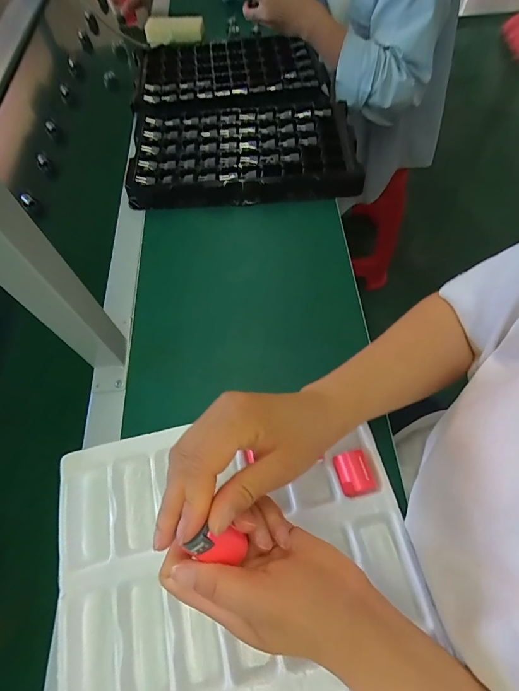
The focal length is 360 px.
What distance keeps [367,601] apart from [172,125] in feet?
2.333

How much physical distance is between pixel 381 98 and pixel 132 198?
0.519m

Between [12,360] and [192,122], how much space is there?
488 millimetres

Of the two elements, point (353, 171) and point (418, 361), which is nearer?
point (418, 361)

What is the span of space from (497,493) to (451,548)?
0.050 meters

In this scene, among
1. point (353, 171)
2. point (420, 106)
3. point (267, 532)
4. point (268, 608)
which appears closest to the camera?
point (268, 608)

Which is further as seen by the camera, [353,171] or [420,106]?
[420,106]

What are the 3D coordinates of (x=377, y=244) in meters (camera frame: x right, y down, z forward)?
(0.449, -0.382, 1.361)

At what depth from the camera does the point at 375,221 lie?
124.7 cm

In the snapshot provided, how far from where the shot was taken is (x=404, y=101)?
69.0cm

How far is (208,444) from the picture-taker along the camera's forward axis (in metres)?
0.217

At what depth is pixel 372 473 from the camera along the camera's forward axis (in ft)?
1.156

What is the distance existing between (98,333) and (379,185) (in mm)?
972

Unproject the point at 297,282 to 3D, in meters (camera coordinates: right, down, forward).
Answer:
(0.056, -0.094, 0.536)

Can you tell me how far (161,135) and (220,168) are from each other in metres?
0.134

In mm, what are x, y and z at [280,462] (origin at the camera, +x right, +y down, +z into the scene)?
(13, 76, 232)

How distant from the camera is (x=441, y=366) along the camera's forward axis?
1.144 ft

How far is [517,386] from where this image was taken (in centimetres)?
24.0

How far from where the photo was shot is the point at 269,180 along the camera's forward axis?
1.766 feet

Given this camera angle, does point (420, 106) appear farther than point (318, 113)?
Yes

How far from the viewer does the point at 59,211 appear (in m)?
0.656

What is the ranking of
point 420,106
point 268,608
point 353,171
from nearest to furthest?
point 268,608, point 353,171, point 420,106

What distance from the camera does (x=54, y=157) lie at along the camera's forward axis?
71.1cm
